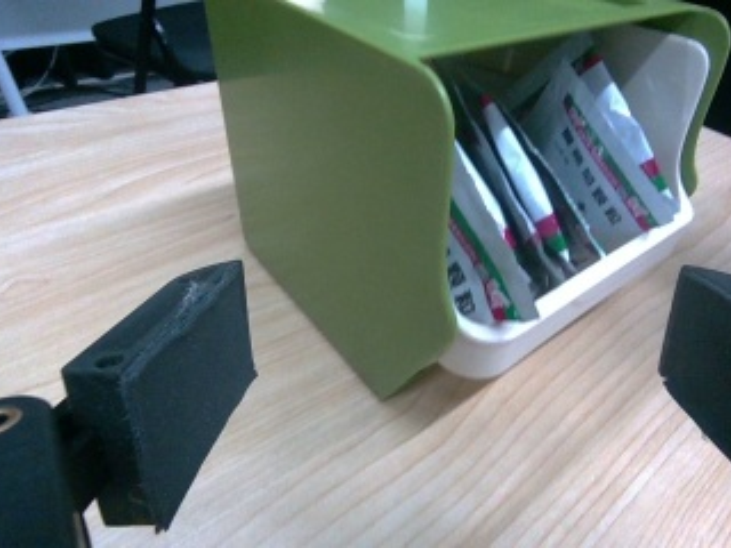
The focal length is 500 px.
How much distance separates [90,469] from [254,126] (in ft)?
0.501

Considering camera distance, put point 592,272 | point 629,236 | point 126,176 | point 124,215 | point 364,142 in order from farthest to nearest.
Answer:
1. point 126,176
2. point 124,215
3. point 629,236
4. point 592,272
5. point 364,142

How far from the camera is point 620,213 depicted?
183 mm

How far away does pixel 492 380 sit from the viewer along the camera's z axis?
201 mm

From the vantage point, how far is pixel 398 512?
16.1 cm

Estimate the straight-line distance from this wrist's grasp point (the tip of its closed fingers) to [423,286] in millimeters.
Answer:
23

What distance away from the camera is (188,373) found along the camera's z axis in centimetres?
7.7

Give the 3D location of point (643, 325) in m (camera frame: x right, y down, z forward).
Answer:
(0.133, 0.025, 0.226)

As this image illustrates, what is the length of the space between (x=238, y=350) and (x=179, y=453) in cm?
2.2

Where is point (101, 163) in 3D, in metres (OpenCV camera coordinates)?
(-0.162, -0.069, 0.322)

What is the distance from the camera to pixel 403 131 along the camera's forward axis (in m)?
0.118

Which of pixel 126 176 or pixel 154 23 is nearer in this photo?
pixel 126 176

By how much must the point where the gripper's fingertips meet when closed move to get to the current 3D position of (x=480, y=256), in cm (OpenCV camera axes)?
(1.2, -1.2, 2.3)

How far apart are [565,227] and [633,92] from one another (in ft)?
0.224

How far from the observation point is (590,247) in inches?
6.75

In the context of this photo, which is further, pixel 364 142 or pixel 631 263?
pixel 631 263

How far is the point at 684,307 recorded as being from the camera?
0.269ft

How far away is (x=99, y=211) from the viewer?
283mm

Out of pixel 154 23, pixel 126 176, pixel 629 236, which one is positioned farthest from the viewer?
pixel 154 23

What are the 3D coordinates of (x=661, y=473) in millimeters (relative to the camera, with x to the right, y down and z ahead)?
(108, 73, 170)

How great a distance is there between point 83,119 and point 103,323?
21.0cm

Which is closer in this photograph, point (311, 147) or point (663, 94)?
point (311, 147)

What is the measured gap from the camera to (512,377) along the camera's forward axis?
20.3 centimetres

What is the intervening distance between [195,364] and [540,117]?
6.96 inches

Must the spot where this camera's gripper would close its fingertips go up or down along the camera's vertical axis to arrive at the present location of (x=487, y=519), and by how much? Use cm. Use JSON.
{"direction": "down", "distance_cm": 7.3}

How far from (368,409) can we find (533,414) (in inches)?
2.54

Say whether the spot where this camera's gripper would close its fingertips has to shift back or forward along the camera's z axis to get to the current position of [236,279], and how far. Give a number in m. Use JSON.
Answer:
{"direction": "back", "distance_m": 0.021}
